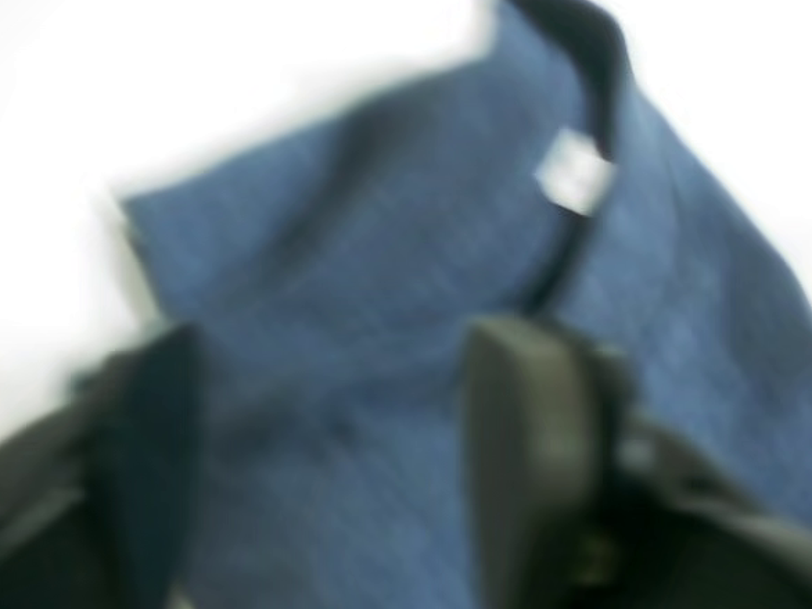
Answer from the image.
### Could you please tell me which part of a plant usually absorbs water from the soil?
The roots

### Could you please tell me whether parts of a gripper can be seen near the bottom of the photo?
Yes, dark gripper fingers can be seen near the bottom.

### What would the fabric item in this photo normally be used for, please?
Wearing as clothing

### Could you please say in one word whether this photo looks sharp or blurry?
Blurry

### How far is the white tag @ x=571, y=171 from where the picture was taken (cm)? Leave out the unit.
20.8

